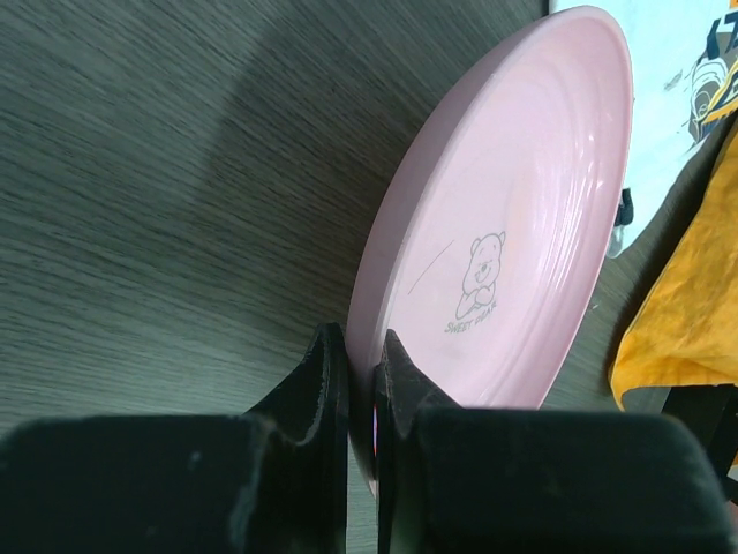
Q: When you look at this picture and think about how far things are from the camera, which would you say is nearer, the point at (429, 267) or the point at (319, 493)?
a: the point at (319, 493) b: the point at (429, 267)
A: a
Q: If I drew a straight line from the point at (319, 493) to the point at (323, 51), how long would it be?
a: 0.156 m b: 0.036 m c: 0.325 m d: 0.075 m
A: a
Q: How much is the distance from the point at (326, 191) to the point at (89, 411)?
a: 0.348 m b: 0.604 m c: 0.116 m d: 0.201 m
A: c
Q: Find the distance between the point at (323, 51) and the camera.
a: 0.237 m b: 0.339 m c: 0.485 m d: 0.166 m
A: d
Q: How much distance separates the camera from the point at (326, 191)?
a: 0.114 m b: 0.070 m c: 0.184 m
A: c
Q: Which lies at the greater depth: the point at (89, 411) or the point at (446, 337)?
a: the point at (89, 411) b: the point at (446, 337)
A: b
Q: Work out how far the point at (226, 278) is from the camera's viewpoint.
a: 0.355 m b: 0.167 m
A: b
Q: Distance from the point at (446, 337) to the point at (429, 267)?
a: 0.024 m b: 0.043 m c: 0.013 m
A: b
